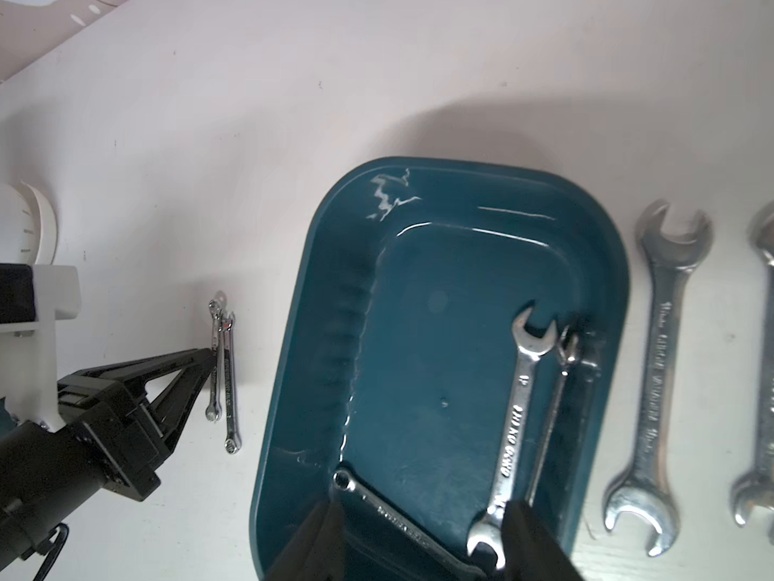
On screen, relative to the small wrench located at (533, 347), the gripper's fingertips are lower.
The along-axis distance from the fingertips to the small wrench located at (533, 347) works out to 0.123 m.
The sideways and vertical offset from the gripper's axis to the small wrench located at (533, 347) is 0.069 m to the right and 0.026 m down.
